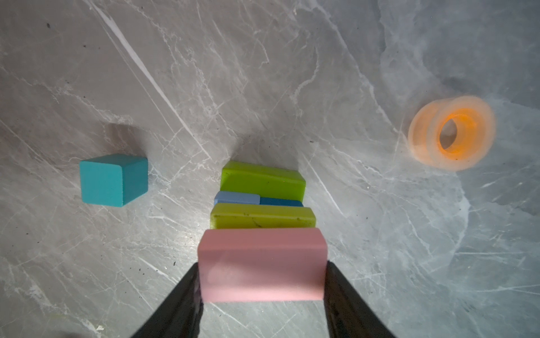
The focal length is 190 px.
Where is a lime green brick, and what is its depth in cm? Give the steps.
Location: (244, 177)
Edge pixels: (221, 175), (304, 188)
Size in pixels = sqrt((304 - 221)^2 + (188 - 175)^2) = 84 px
Real size: about 5.9 cm
Distance = focal length * real size / size in pixels = 190 * 5.9 / 84 = 13.3 cm
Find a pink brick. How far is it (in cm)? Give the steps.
Location: (256, 264)
Edge pixels: (198, 266), (326, 263)
Size in pixels = sqrt((326 - 198)^2 + (266 - 263)^2) = 128 px
Real size: about 5.9 cm
Distance = focal length * real size / size in pixels = 190 * 5.9 / 128 = 8.8 cm
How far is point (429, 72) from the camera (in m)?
0.149
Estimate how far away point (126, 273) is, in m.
0.182
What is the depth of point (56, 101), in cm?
15.3
